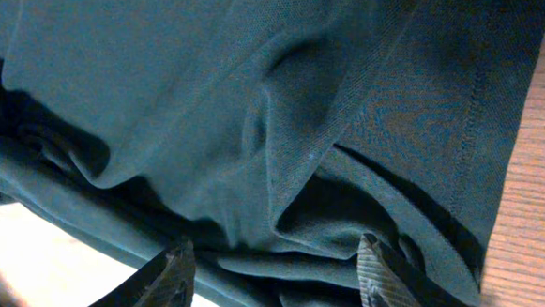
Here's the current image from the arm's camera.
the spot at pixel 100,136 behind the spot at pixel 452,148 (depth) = 8.0 cm
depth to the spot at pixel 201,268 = 20.7 cm
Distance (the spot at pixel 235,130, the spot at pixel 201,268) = 10.1 cm
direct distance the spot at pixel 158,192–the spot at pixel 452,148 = 18.5 cm
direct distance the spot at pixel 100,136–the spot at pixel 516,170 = 24.8 cm
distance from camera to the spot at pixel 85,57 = 19.4 cm
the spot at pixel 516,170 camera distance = 13.3 cm
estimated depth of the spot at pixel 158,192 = 21.8 cm
